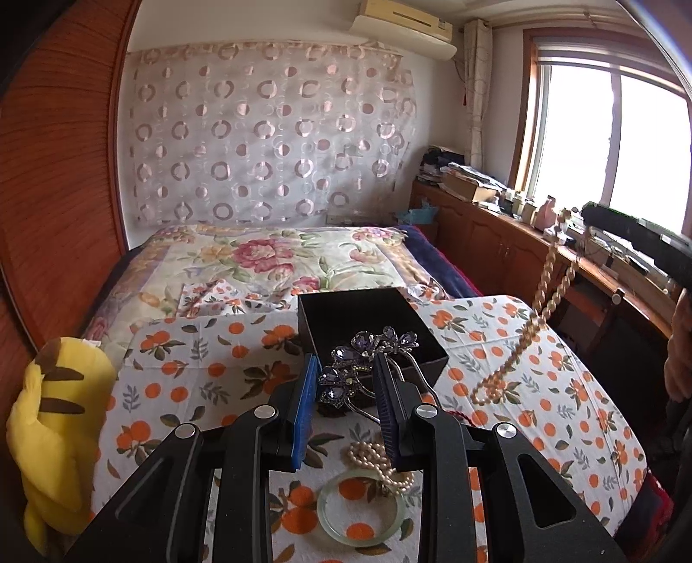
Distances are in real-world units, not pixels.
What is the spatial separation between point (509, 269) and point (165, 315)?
5.463ft

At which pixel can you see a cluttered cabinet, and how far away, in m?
(495,221), 1.404 m

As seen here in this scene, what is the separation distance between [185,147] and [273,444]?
212.8cm

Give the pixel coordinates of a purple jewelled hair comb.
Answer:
(363,351)

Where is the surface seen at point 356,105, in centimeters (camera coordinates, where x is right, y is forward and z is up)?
(8.2, 166.0, 144.7)

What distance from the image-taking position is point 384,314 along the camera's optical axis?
0.344 m

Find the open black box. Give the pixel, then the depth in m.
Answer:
[346,303], 0.325 m

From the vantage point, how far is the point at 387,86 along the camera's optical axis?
5.293 feet

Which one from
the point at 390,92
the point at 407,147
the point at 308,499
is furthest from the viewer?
the point at 407,147

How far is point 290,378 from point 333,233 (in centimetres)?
115.6

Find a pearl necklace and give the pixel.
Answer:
(381, 464)

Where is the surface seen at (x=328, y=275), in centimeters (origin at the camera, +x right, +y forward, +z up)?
(-6.4, 100.1, 7.4)

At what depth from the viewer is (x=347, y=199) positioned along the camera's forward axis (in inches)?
82.16

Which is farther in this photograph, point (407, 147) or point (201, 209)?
point (407, 147)

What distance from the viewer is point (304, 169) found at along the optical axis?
1.869 metres

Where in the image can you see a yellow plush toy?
[56,425]

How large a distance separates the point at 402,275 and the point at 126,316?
1.009 meters

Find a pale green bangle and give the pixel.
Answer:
[346,533]

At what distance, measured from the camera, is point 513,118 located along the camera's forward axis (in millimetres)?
1393

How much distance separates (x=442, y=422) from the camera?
6.9 centimetres

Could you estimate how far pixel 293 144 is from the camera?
5.680ft

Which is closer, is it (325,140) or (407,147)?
(325,140)

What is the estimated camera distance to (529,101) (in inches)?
47.61
